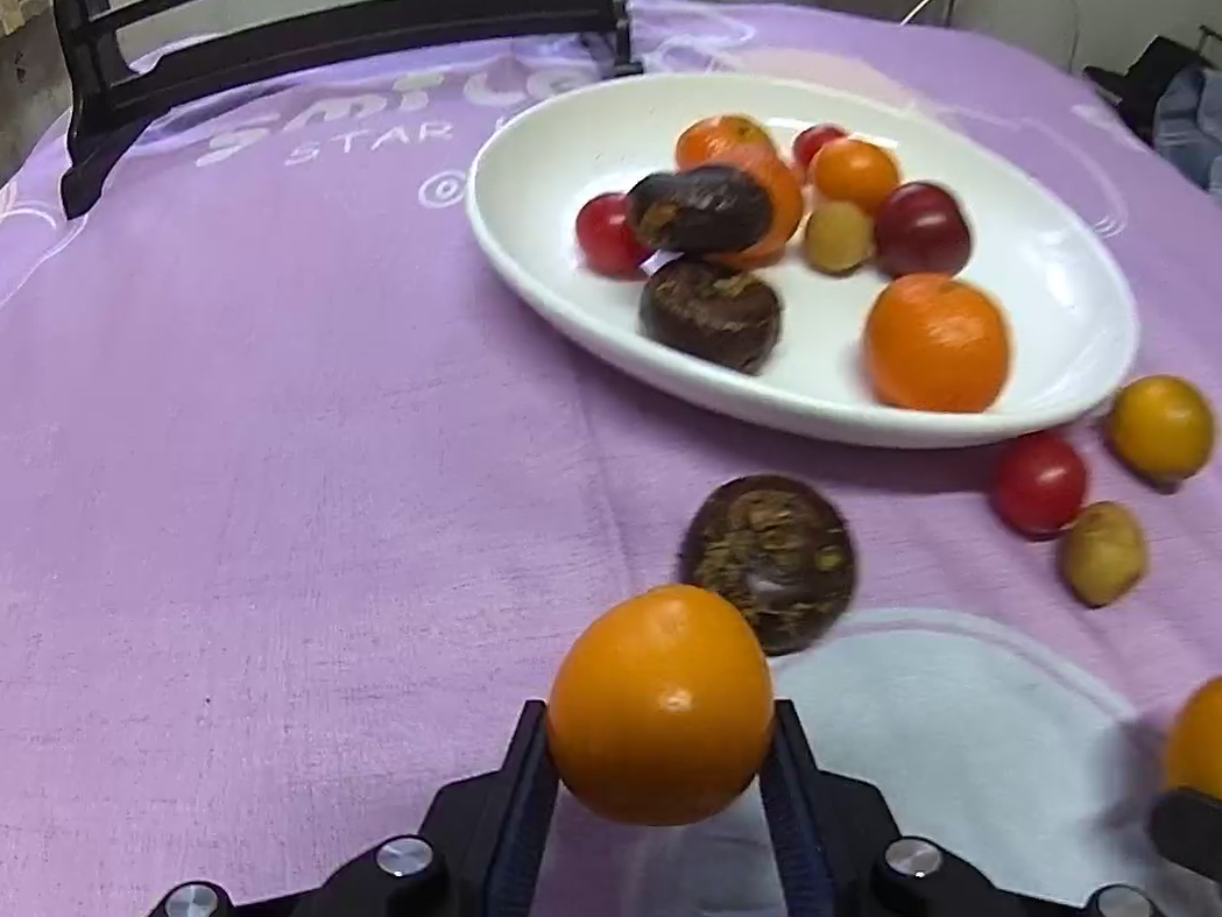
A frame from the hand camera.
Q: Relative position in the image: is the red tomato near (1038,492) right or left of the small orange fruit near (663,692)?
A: right
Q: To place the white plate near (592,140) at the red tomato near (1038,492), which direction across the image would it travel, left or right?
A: right
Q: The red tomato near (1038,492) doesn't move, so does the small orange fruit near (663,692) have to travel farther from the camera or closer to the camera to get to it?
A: farther
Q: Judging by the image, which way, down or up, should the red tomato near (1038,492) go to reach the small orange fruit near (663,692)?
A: down
